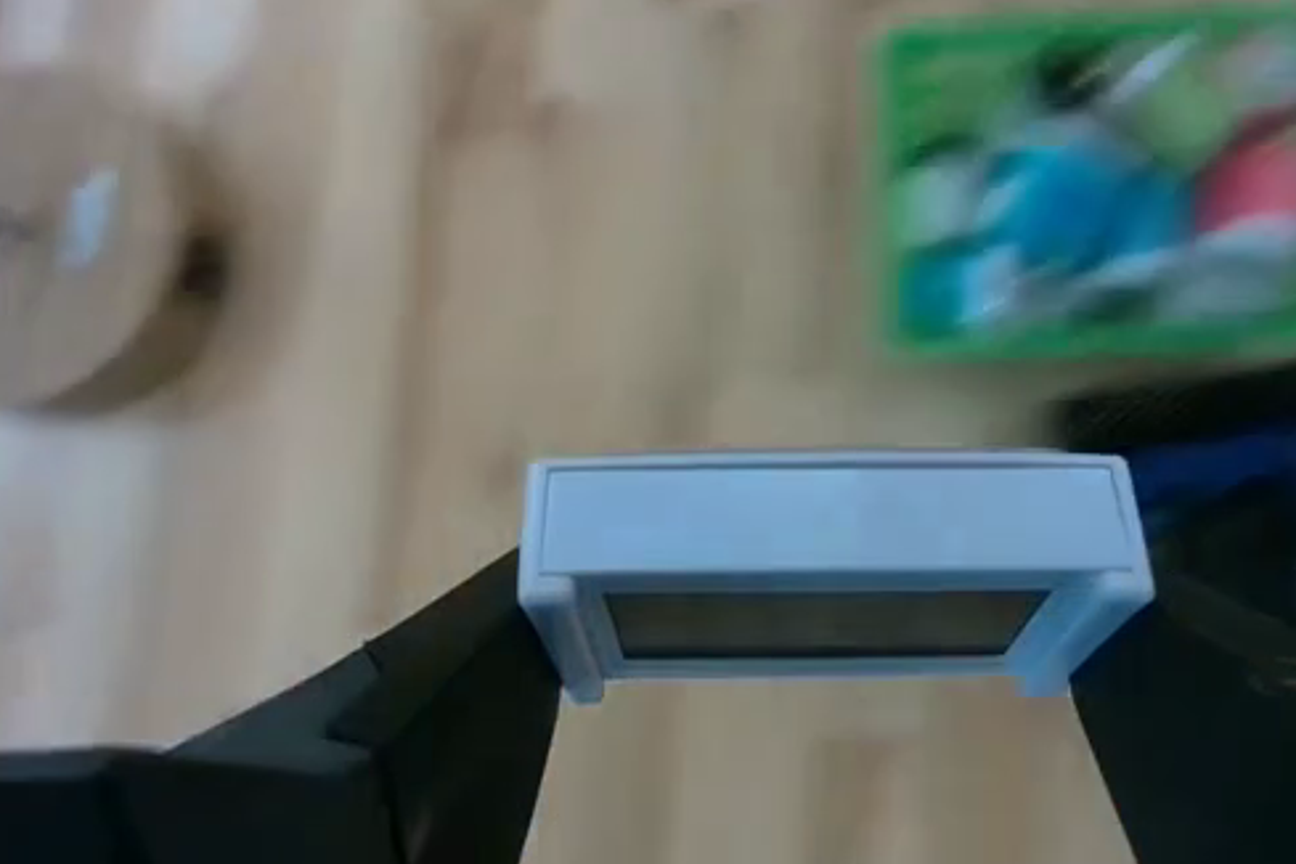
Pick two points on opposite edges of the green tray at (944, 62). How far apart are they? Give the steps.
Physical size: about 11.2 cm
Edge pixels: (1113, 12), (1136, 353)
Size in pixels = sqrt((1136 - 1113)^2 + (353 - 12)^2) = 342 px
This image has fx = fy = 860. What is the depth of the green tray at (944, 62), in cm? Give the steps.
Depth = focal length * physical size / size in pixels = 860 * 11.2 / 342 = 28.2 cm
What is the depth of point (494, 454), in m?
0.335
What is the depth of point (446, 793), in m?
0.068
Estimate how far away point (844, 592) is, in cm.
8.3
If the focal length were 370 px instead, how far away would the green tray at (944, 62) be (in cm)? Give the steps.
Depth = focal length * physical size / size in pixels = 370 * 11.2 / 342 = 12.1 cm
